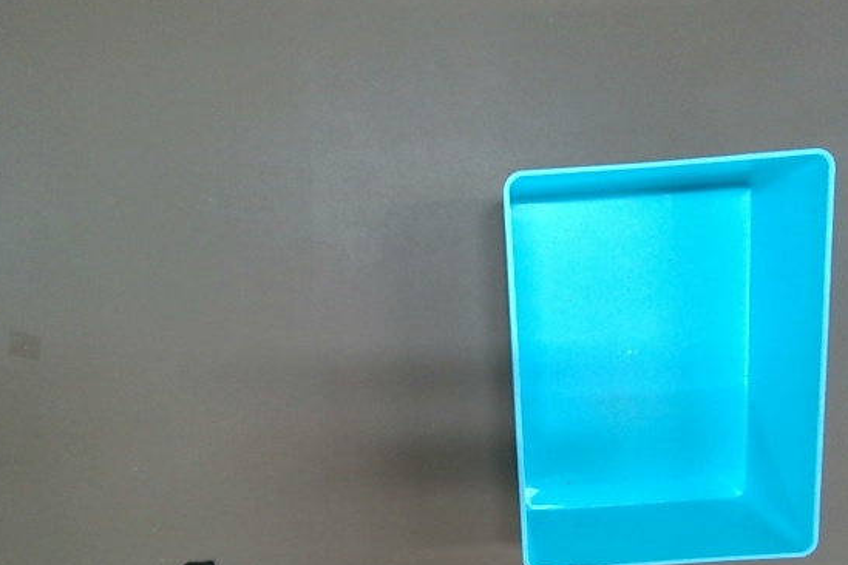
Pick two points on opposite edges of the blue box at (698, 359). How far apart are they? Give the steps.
Physical size: about 25.0 cm
Opposite edges: (514, 370), (824, 353)
Size in the image = sqrt((824 - 514)^2 + (370 - 353)^2) = 310 px
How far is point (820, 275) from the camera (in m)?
0.453
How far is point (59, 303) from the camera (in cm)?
55.3
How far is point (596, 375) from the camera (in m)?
0.559
